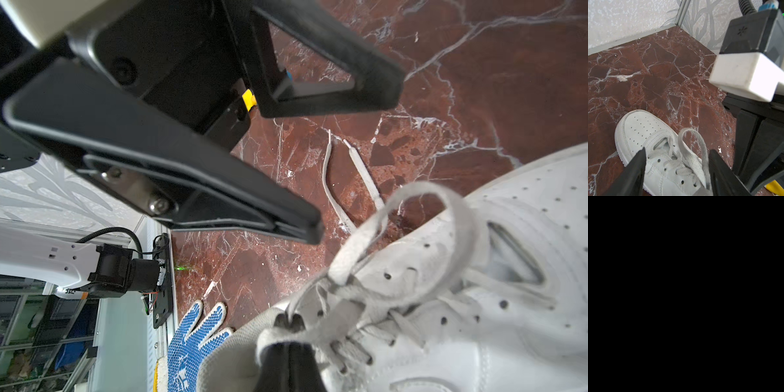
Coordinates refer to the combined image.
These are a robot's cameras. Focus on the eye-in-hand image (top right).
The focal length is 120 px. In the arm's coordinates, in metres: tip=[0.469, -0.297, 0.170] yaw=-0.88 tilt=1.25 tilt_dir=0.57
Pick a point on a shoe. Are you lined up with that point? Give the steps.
Shoe: pixel (647, 129)
Going straight down, the gripper lands at: (651, 178)
Gap right in the image ~ -0.014 m
Gap up in the image ~ 0.061 m
Image right, in the arm's axes = (cos(yaw), sin(yaw)) = (cos(-0.88), sin(-0.88)) = (0.637, -0.771)
Image up, in the arm's axes = (-sin(yaw), cos(yaw)) = (0.771, 0.637)
Move = gap right * image right + gap up * image up = -0.014 * (0.637, -0.771) + 0.061 * (0.771, 0.637) = (0.038, 0.050) m
New position = tip + move = (0.469, -0.297) + (0.038, 0.050) = (0.507, -0.247) m
Length of the move = sqrt(0.038**2 + 0.050**2) = 0.063 m
Lined up (within 0.02 m)? 0.063 >= 0.02, so no
